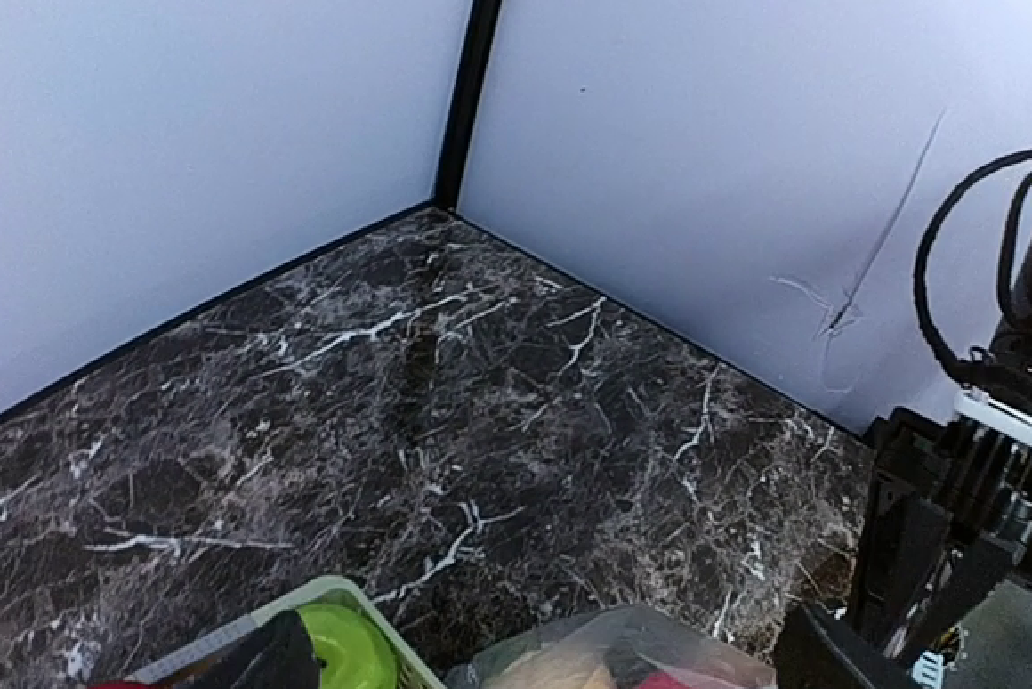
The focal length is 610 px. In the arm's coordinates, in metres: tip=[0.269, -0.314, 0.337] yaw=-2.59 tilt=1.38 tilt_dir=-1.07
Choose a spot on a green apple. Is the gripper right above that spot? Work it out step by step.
Green apple: pixel (358, 675)
Going straight down, the gripper lands: below the picture
Error right in the picture ≈ -0.043 m
Error up in the picture ≈ 0.072 m
Picture right, in the arm's axes = (cos(yaw), sin(yaw)) = (cos(-2.59), sin(-2.59)) = (-0.852, -0.524)
Picture up, in the arm's axes = (-sin(yaw), cos(yaw)) = (0.524, -0.852)
Move = error right × picture right + error up × picture up = -0.043 × (-0.852, -0.524) + 0.072 × (0.524, -0.852) = (0.074, -0.039) m
Goal = tip + move = (0.269, -0.314) + (0.074, -0.039) = (0.343, -0.353) m
Length of the move = √(0.074² + (-0.039)²) = 0.084 m
Lined up (within 0.02 m)? 0.084 ≥ 0.02, so no
